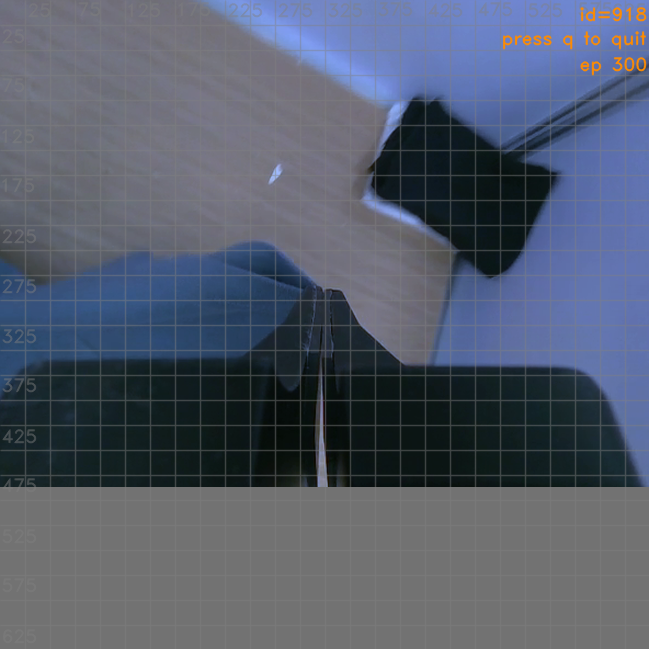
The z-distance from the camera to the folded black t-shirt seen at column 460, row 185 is 23.9 in.
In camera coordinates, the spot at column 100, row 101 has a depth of 20.5 in.
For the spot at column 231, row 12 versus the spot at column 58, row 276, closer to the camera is the spot at column 58, row 276.
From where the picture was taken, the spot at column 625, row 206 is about 18.7 in away.
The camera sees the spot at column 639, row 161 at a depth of 19.0 in.
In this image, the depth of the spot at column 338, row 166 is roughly 24.5 in.
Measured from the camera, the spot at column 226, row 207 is 21.6 in away.
